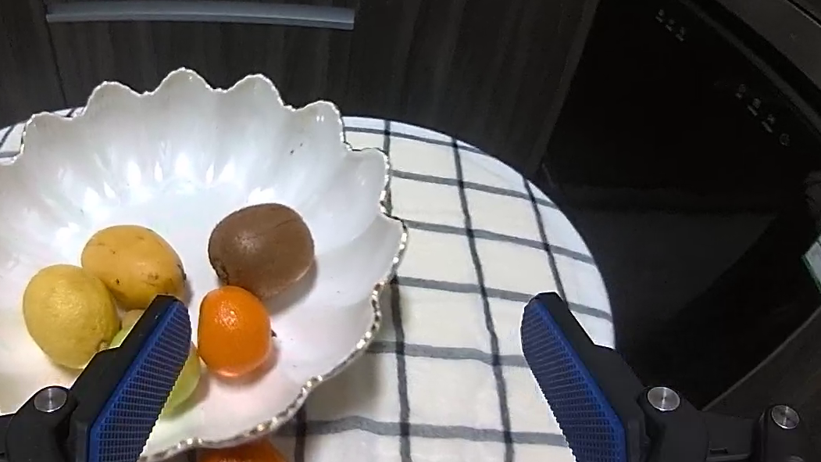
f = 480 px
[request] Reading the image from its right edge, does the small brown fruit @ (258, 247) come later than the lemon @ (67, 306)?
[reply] no
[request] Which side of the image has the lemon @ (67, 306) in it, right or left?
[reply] left
